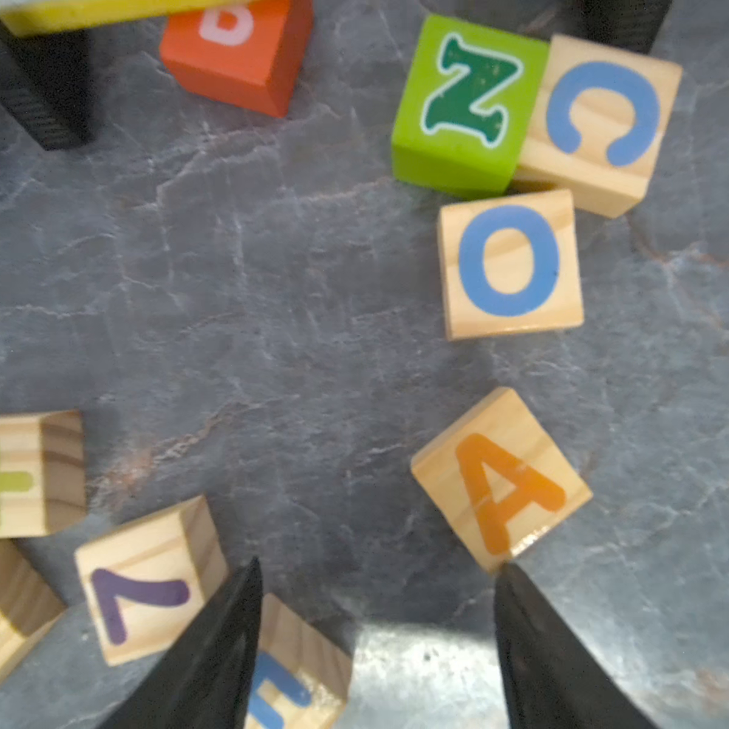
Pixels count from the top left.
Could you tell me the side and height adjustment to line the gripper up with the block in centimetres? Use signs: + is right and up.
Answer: +3, +2
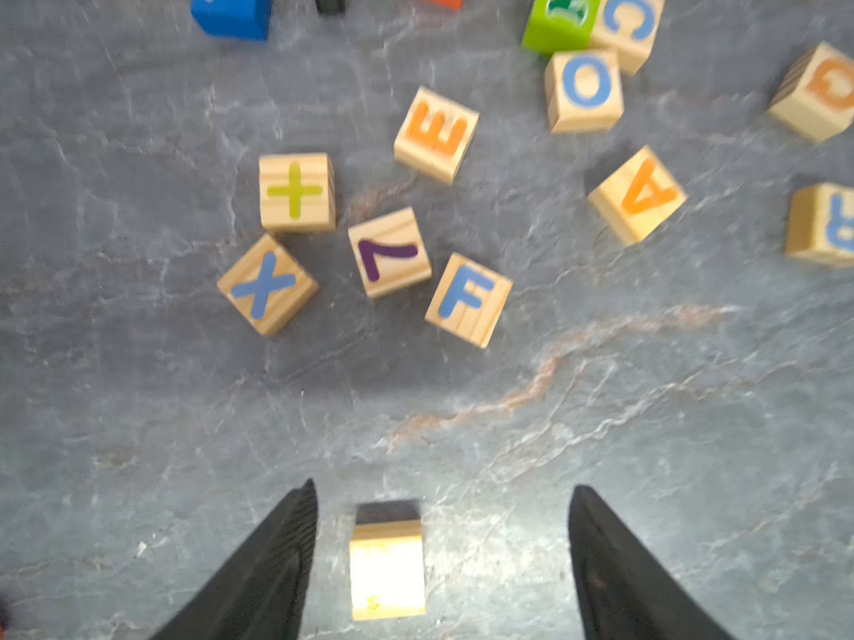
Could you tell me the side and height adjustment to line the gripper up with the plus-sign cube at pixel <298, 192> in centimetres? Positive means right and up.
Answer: -6, +5
